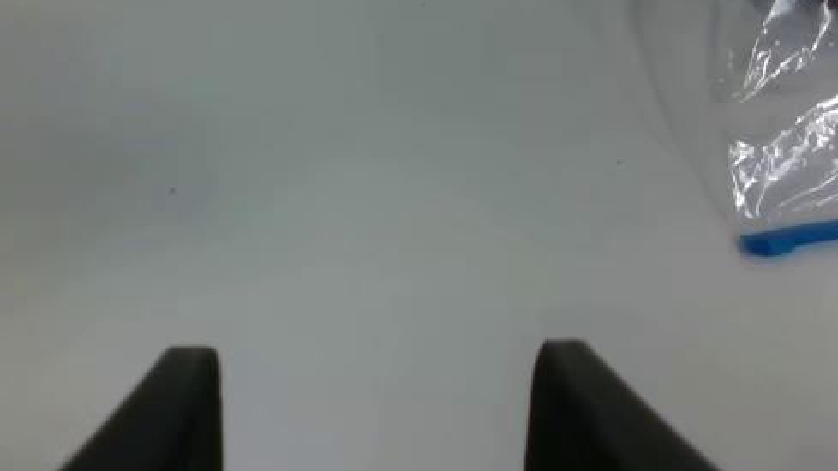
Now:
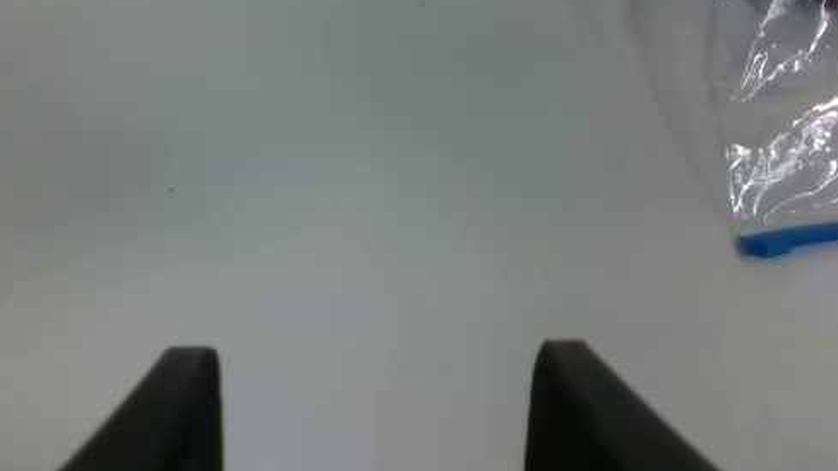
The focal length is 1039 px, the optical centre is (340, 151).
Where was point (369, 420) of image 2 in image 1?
[370, 420]
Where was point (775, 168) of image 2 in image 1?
[778, 166]
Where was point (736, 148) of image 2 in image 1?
[739, 145]
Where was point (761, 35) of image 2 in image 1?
[764, 32]
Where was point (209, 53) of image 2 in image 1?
[210, 54]
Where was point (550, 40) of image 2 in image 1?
[552, 39]
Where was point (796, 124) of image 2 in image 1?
[799, 121]
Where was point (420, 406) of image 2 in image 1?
[422, 406]
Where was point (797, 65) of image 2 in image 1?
[800, 63]
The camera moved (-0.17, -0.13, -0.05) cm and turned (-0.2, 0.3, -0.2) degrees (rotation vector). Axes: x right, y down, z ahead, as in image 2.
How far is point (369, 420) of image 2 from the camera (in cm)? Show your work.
Same point in image 1: (370, 420)
Lens distortion: small
Without the rotation = (370, 420) rotated by (0.2, -0.3, 0.2) degrees = (364, 416)
Shift in x = 364 − 369 = -5 px, too small to triangulate
Depth by eye ≈ 38.8 cm
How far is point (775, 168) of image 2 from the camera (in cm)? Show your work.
Same point in image 1: (778, 166)
Lens distortion: small
Without the rotation = (778, 166) rotated by (0.2, -0.3, 0.2) degrees = (772, 164)
Shift in y = 164 − 168 = -4 px, too small to triangulate
Depth by eye ≈ 47.7 cm
